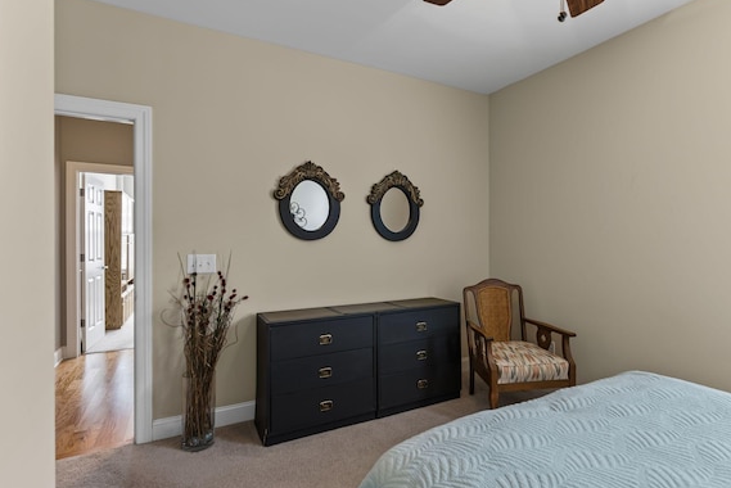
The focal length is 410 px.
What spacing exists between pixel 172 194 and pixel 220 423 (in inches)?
62.0

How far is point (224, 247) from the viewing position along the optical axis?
2.89m

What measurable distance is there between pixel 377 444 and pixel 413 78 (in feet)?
9.50

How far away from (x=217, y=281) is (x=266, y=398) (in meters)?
0.84

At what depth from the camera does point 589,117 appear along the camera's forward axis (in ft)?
9.85

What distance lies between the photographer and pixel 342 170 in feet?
10.8

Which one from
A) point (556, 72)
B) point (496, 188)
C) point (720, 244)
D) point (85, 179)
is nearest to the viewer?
point (720, 244)

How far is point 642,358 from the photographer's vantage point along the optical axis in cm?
268

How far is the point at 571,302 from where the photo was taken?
3.17 metres

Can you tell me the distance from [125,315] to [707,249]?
710 cm

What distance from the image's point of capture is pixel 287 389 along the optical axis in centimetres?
268

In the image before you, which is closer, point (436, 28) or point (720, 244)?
point (720, 244)

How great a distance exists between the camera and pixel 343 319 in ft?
9.40

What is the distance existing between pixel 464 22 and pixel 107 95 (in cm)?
226

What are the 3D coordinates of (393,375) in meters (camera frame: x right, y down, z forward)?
(0.21, 0.97, 3.05)

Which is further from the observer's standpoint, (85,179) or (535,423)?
(85,179)

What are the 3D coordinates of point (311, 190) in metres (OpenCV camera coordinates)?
(-0.41, -0.41, 3.17)

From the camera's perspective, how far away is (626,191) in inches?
109

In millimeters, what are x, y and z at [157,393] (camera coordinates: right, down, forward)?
(-1337, 964, 2740)

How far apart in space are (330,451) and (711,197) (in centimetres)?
270

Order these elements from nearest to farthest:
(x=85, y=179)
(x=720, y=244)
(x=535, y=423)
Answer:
(x=535, y=423) < (x=720, y=244) < (x=85, y=179)

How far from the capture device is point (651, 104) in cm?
260

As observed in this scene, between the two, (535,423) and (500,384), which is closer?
(535,423)
